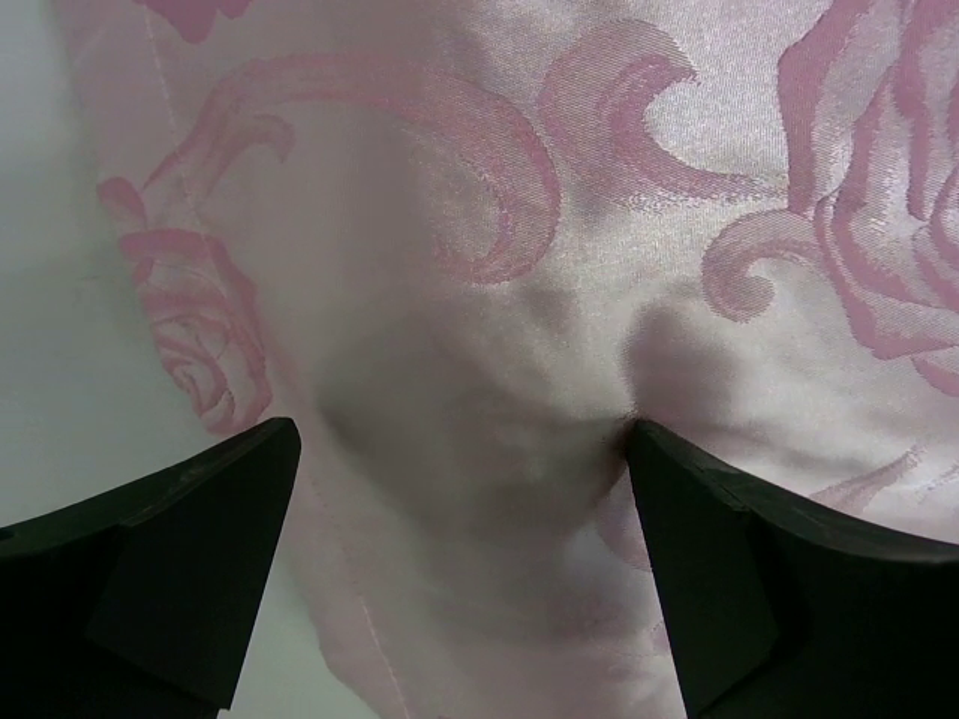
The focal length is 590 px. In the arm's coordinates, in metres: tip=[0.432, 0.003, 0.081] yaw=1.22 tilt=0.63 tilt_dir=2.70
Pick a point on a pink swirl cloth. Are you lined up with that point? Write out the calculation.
Pink swirl cloth: at (495, 300)
Spot straight below the gripper: (460, 432)
Gap right in the picture ~ 0.009 m
Gap up in the picture ~ 0.034 m
Picture right, in the arm's axes = (cos(yaw), sin(yaw)) = (cos(1.22), sin(1.22)) = (0.344, 0.939)
Picture up, in the arm's axes = (-sin(yaw), cos(yaw)) = (-0.939, 0.344)
Move = gap right * picture right + gap up * picture up = 0.009 * (0.344, 0.939) + 0.034 * (-0.939, 0.344) = (-0.029, 0.020) m
Goal = tip + move = (0.432, 0.003) + (-0.029, 0.020) = (0.403, 0.023) m
Length of the move = sqrt((-0.029)**2 + 0.020**2) = 0.035 m
Lined up (within 0.02 m)? 0.035 >= 0.02, so no
